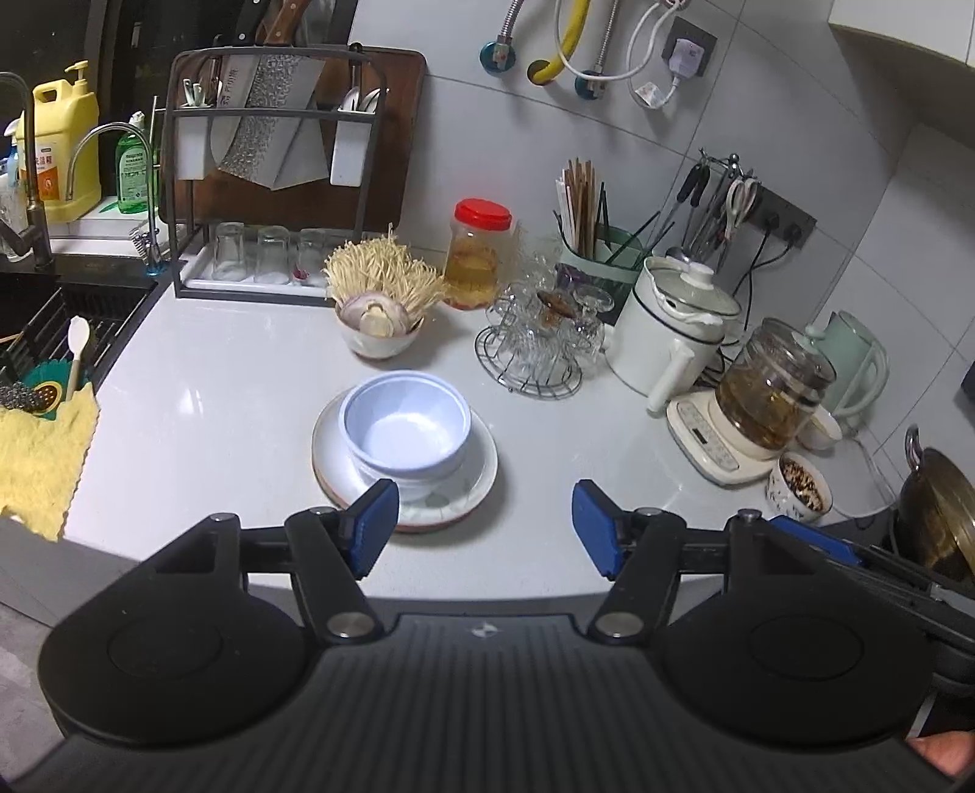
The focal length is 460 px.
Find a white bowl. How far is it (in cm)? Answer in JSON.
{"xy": [404, 425], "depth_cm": 46.1}
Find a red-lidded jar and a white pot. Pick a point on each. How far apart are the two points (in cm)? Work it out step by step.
Red-lidded jar: at (479, 254), depth ≈ 71.5 cm
White pot: at (662, 342), depth ≈ 64.8 cm
Difference across the image ≈ 31.0 cm
Depth difference = 71.5 − 64.8 = 6.7 cm
Straight-line distance = √(difference across the image² + depth difference²) = √(31.0² + 6.7²) = 31.7 cm
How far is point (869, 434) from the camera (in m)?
0.823
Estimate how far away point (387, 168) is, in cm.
62.7
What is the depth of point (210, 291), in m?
0.595
